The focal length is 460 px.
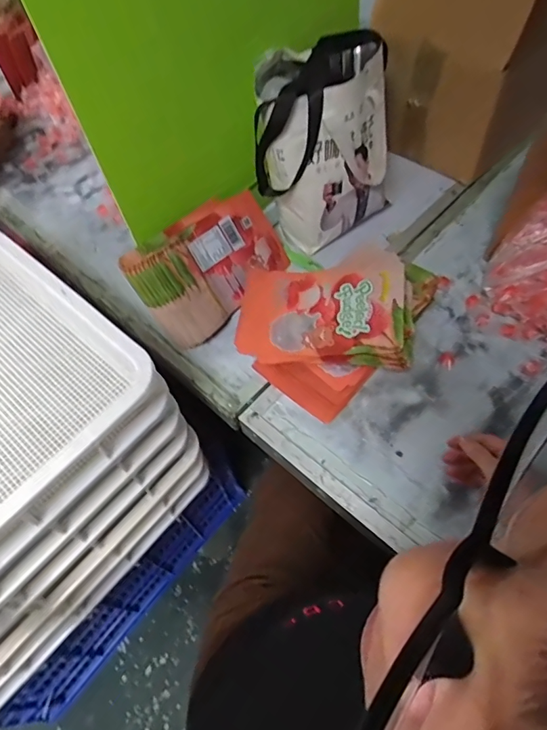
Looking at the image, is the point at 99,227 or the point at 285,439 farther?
the point at 99,227

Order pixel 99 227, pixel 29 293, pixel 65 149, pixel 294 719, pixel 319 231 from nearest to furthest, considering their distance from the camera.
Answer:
pixel 294 719 → pixel 29 293 → pixel 319 231 → pixel 99 227 → pixel 65 149

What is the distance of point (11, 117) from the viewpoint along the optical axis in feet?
4.13

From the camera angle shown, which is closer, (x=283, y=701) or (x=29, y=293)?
(x=283, y=701)

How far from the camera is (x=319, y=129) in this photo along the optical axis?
69.7cm

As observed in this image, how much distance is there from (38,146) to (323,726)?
127.1 centimetres

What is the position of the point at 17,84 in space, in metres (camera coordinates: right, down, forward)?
(-0.670, -0.734, 1.197)

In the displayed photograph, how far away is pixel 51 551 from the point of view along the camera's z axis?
1.843 feet

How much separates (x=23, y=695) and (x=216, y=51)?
4.099ft

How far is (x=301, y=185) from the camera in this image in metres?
0.77

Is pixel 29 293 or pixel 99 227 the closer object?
pixel 29 293

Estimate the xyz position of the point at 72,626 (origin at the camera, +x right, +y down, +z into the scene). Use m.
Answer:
(-0.312, 0.406, 0.710)

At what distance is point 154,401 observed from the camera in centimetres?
56.2

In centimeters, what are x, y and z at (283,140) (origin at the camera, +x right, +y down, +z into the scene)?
(1.5, -34.7, 70.8)

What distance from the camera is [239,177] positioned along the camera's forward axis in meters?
0.88

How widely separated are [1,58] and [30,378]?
102.6 centimetres

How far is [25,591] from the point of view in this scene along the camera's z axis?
58.6 cm

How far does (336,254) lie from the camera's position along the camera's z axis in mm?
1494

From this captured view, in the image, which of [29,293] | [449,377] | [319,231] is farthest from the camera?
[319,231]

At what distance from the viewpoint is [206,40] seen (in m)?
0.73

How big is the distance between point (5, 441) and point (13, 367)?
4.23 inches

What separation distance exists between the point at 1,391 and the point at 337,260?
112.9 centimetres

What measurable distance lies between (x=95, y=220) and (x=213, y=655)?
2.738 feet
